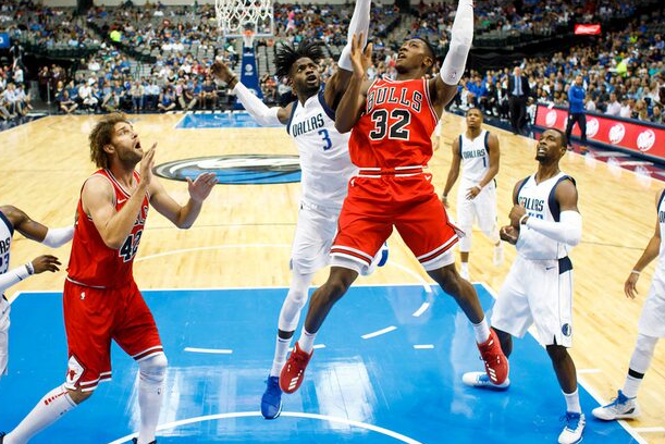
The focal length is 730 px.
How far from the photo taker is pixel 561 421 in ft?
15.6

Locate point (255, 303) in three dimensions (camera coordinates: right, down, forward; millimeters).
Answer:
(-736, 771, 6932)

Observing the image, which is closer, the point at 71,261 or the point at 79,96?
the point at 71,261

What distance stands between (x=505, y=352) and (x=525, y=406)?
397mm

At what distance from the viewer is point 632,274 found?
4.89 meters

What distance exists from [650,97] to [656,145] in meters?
3.42

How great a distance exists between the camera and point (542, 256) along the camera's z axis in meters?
4.58

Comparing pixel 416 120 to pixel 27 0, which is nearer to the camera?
pixel 416 120

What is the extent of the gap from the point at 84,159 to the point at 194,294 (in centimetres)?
968

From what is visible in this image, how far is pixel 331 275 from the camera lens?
4351 mm

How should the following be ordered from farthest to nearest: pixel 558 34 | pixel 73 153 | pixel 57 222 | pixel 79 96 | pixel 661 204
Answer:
pixel 558 34 → pixel 79 96 → pixel 73 153 → pixel 57 222 → pixel 661 204

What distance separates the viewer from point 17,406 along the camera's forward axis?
15.9 ft

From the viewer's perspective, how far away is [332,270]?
171 inches

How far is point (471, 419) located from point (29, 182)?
35.1 feet

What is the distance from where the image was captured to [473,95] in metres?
25.9

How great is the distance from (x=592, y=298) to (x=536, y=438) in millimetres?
3008

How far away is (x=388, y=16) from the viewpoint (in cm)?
3827

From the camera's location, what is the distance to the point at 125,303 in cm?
392

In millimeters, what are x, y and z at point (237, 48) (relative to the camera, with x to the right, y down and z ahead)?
(-4161, -7628, 31806)

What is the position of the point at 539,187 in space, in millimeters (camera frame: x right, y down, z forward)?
(1314, -219, 4667)

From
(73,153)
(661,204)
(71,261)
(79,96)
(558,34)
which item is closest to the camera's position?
(71,261)

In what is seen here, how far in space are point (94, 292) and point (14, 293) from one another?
3.92m
